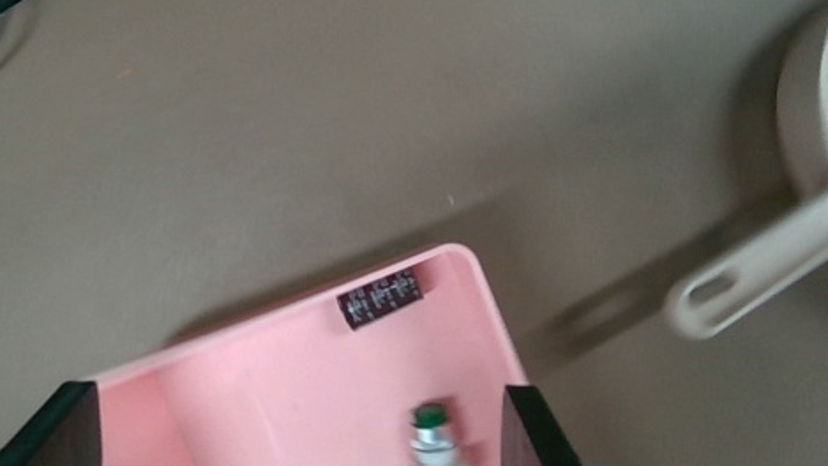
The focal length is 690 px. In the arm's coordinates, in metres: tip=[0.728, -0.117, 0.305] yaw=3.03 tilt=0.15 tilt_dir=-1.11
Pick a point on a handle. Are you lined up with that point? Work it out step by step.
Handle: at (800, 242)
Where the gripper would land: (365, 278)
Gap right in the image: about 0.262 m
Gap up in the image: about 0.021 m
Image right, in the arm's axes = (cos(yaw), sin(yaw)) = (cos(3.03), sin(3.03)) = (-0.994, 0.111)
Image up, in the arm's axes = (-sin(yaw), cos(yaw)) = (-0.111, -0.994)
Move = gap right * image right + gap up * image up = 0.262 * (-0.994, 0.111) + 0.021 * (-0.111, -0.994) = (-0.263, 0.008) m
Goal = tip + move = (0.728, -0.117) + (-0.263, 0.008) = (0.465, -0.109) m
Distance to move = sqrt((-0.263)^2 + 0.008^2) = 0.263 m
Lined up (within 0.02 m)? 0.263 >= 0.02, so no
